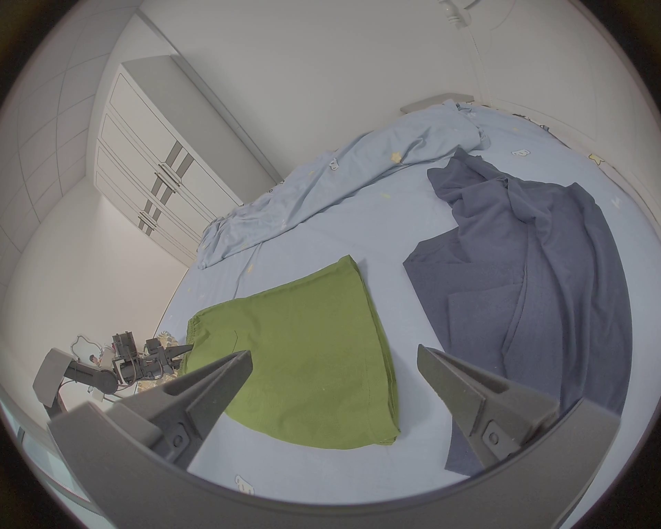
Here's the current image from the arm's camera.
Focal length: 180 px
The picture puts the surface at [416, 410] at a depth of 14.4 centimeters.
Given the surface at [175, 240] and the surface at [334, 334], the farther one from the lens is the surface at [175, 240].
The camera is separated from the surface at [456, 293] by 18.3 centimeters.
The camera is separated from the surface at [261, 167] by 141.6 centimeters.
